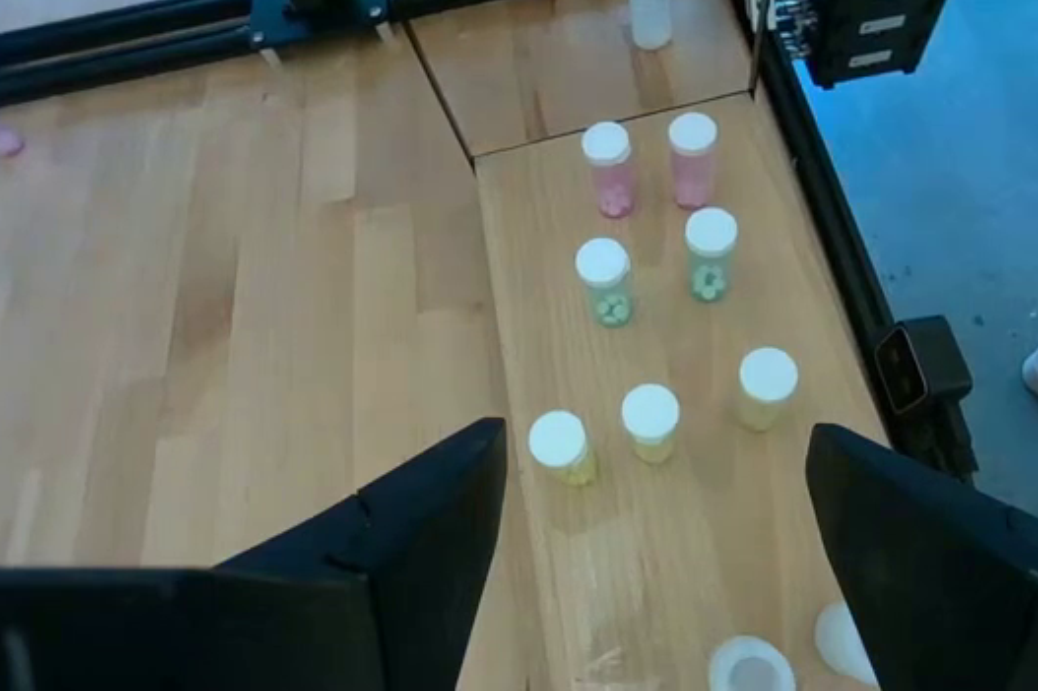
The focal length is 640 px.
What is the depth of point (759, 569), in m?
0.319
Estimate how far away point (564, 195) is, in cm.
42.3
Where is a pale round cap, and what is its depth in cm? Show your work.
Pixel: (560, 438)
Edge pixels: (528, 439), (585, 439)
Size in the image = 585 - 528 = 57 px
True size ≈ 2.7 cm
Distance = focal length · true size / size in the image = 640 · 2.7 / 57 = 30.3 cm
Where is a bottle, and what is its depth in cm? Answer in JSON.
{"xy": [712, 225], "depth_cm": 32.9}
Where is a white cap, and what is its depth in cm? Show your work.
Pixel: (769, 369)
Edge pixels: (739, 375), (796, 375)
Size in the image = 796 - 739 = 57 px
True size ≈ 2.6 cm
Distance = focal length · true size / size in the image = 640 · 2.6 / 57 = 29.2 cm
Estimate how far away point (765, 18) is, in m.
0.515
